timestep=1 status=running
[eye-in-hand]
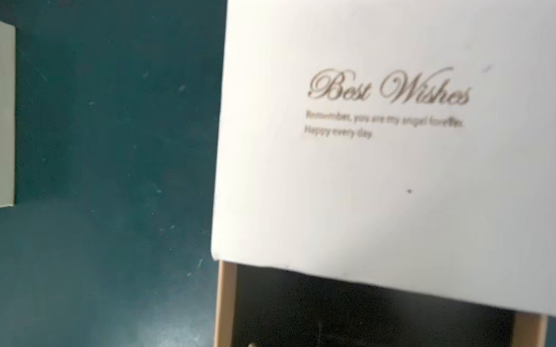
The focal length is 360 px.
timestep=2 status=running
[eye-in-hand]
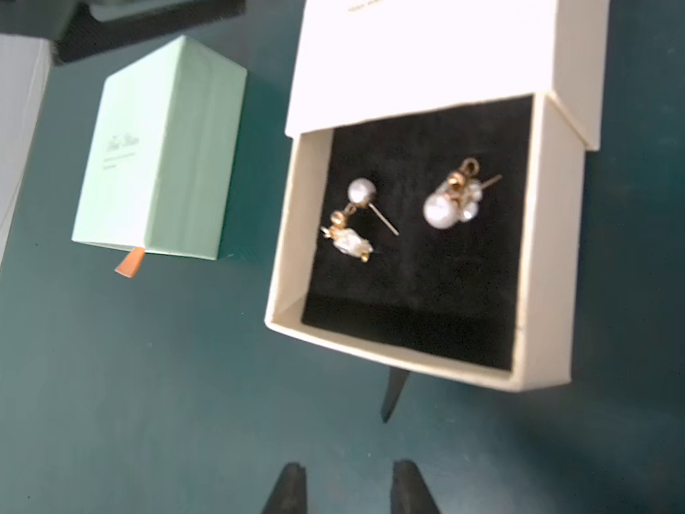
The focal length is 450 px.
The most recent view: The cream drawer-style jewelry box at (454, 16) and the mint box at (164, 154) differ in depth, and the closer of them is the cream drawer-style jewelry box.
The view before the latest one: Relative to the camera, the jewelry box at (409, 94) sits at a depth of 4.0 inches.
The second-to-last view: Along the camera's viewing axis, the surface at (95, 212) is 6.3 inches out.
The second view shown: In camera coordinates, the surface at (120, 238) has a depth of 8.0 inches.
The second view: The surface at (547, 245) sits 3.8 inches from the camera.
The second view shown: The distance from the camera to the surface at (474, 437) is 4.9 inches.
